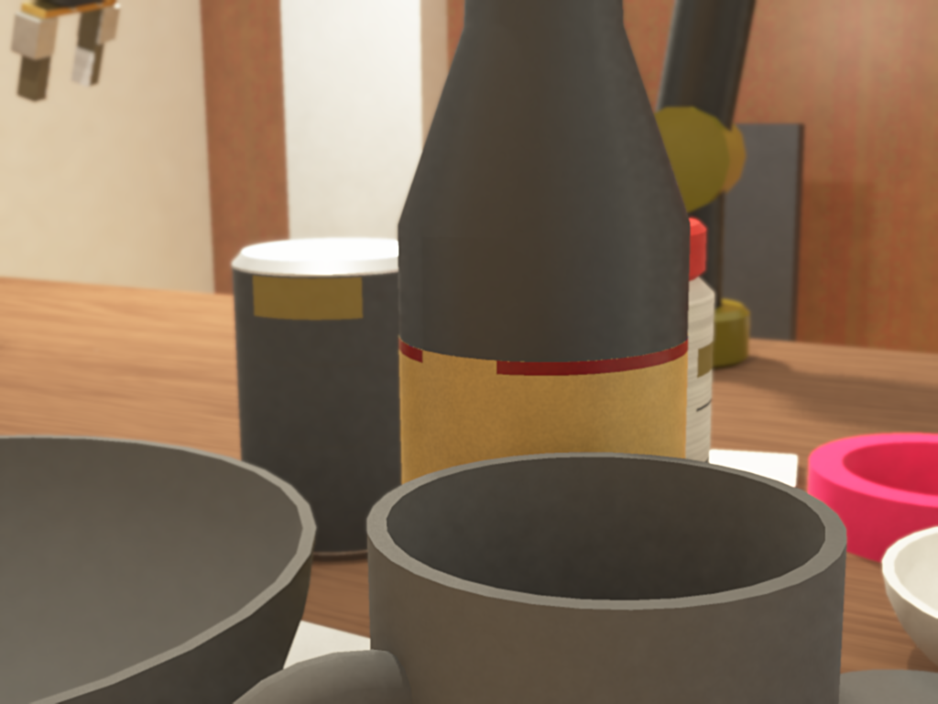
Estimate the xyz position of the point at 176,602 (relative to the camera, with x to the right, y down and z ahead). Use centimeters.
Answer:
(-8.0, 6.8, 34.6)

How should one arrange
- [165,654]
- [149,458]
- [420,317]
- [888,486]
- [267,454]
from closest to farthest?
[165,654] < [420,317] < [149,458] < [267,454] < [888,486]

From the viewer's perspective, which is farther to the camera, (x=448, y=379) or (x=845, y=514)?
(x=845, y=514)

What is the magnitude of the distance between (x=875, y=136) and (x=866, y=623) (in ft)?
10.910

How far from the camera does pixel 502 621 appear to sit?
6.50 inches

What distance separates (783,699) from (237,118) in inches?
167.07

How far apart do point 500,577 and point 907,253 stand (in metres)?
3.529

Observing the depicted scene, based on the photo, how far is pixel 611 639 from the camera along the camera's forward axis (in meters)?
0.161

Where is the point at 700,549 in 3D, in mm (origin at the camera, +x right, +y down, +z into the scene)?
(41, 35, 225)

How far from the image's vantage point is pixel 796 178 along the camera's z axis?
2.777m

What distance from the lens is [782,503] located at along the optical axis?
20.8 centimetres

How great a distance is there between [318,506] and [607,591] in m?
0.235

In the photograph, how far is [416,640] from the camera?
0.175m

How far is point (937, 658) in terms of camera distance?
0.338 meters

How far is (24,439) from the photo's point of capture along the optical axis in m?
0.370

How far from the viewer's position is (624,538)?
231mm

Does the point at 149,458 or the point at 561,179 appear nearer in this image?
the point at 561,179
